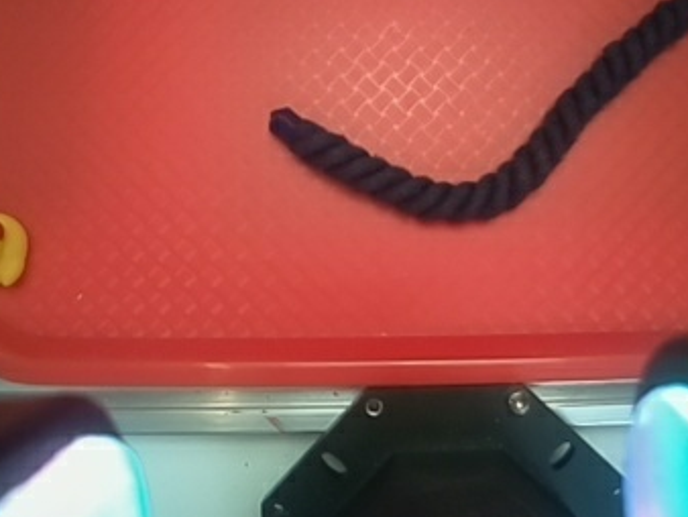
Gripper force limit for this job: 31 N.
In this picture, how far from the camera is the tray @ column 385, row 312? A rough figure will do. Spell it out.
twenty-nine centimetres
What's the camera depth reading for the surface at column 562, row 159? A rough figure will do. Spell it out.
twenty-eight centimetres
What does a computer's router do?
Directs data between networks
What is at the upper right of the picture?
It is a dark twisted rope.
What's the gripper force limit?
31 N
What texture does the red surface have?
It has a raised basket-weave pattern.
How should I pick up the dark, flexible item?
Pinch it firmly across its thickness and lift slowly, since it will bend and sag.
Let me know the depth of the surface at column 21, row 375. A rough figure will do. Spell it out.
twenty-nine centimetres
